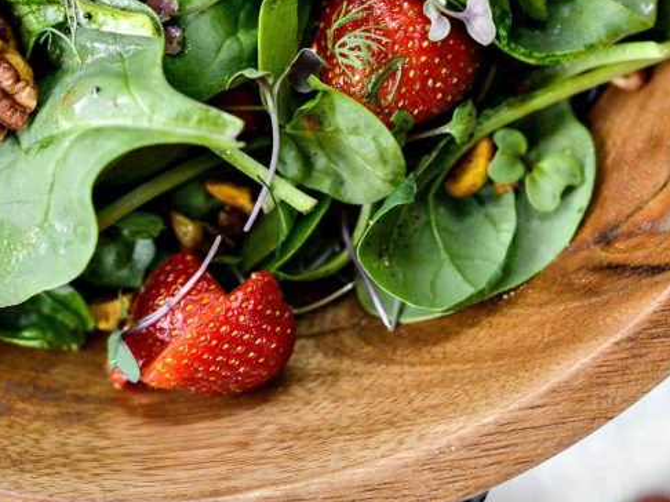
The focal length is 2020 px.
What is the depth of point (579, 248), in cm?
37.5
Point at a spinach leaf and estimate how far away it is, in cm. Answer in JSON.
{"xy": [65, 155], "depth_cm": 35.7}
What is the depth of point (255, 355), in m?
0.365
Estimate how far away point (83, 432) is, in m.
0.368
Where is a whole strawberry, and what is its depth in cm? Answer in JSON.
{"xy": [210, 330], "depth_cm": 35.8}
